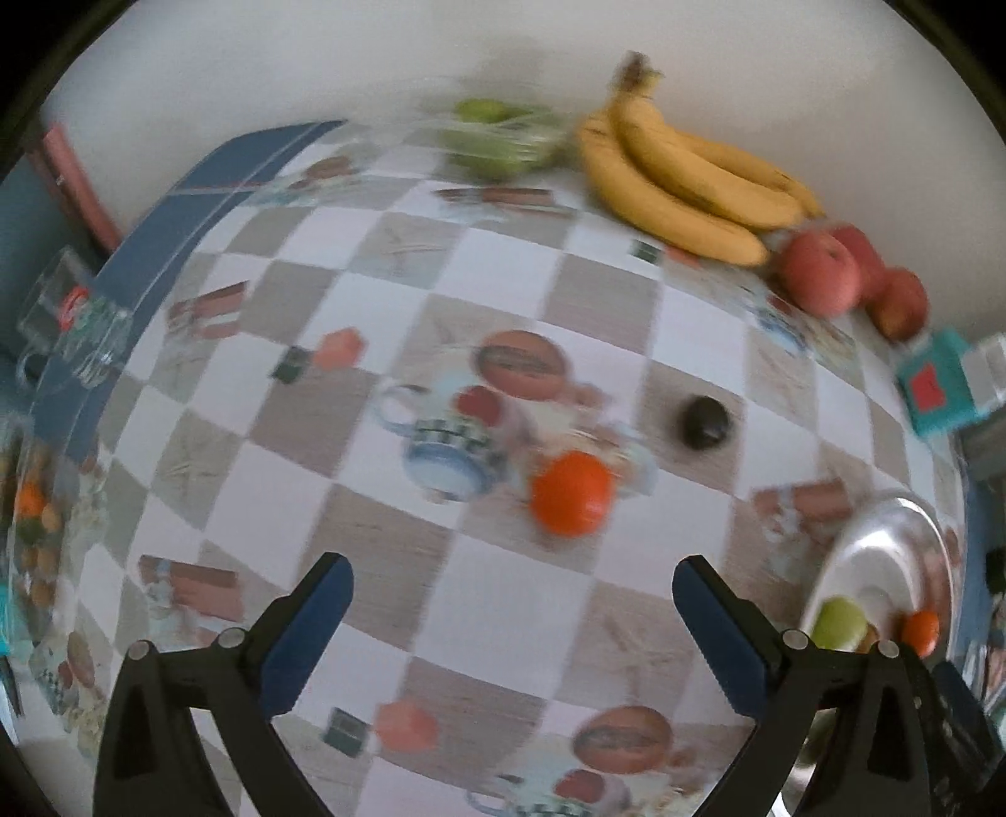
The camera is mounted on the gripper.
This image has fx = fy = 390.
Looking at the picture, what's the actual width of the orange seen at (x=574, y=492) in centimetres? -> 3.5
